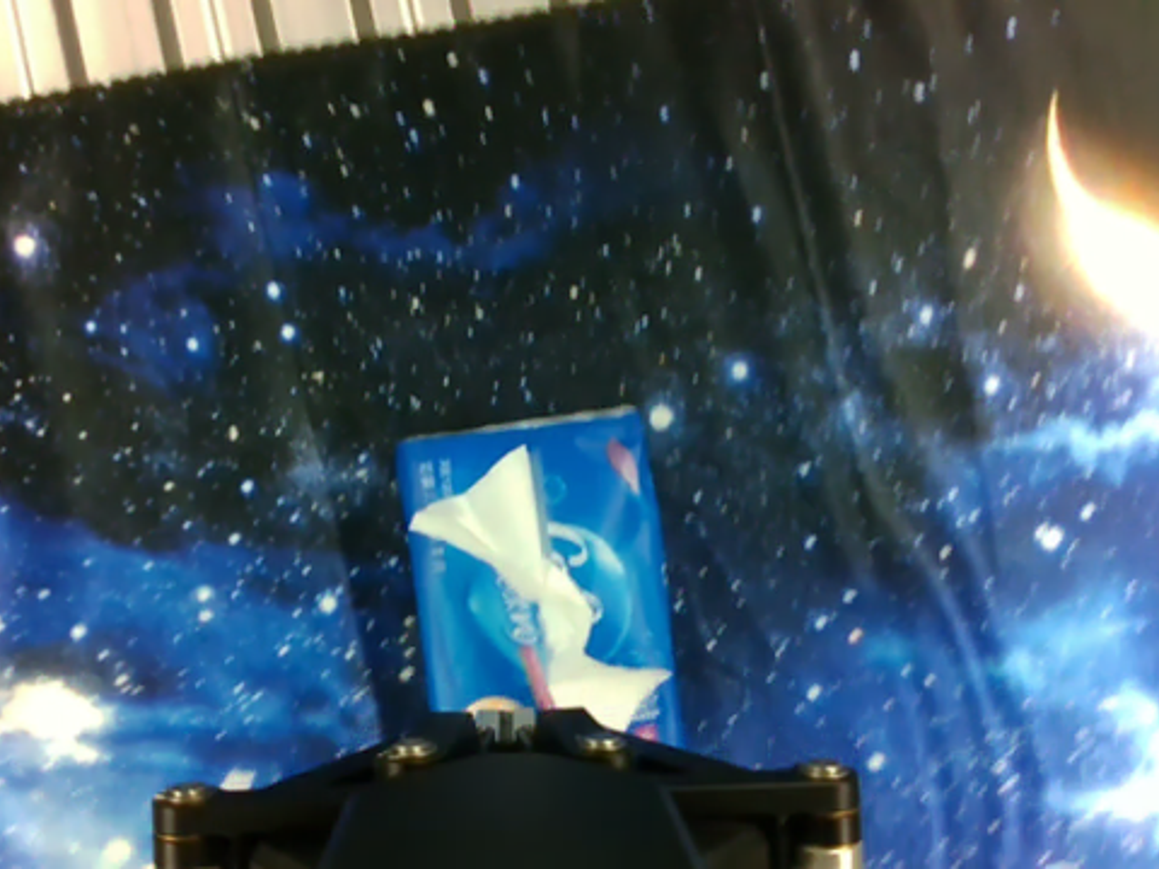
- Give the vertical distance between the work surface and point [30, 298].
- Approximately 0.0 centimetres
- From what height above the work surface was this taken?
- Approximately 44.7 centimetres
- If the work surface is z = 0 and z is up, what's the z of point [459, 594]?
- Approximately 4.8 centimetres
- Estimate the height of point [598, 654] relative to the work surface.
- Approximately 5.8 centimetres
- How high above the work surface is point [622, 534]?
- Approximately 4.7 centimetres
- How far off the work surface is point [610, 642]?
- Approximately 5.5 centimetres
